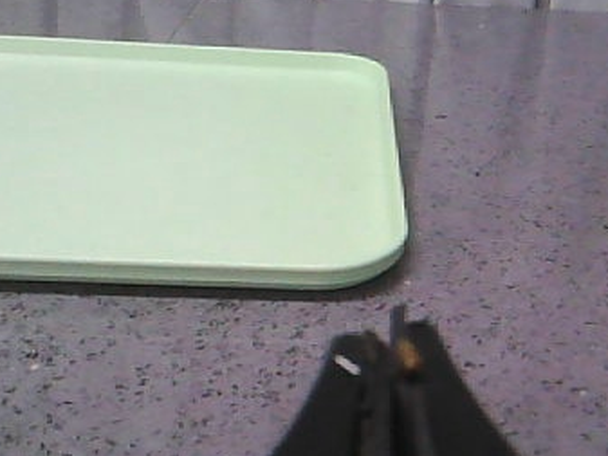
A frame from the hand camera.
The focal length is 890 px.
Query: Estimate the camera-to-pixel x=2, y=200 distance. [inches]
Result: 14.6 inches
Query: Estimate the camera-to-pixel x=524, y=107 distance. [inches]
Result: 19.7 inches
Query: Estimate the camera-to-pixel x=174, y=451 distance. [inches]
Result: 9.7 inches
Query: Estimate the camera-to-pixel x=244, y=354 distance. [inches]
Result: 11.2 inches
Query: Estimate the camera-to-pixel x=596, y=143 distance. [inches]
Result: 17.9 inches
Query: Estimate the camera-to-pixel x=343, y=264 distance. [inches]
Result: 12.1 inches
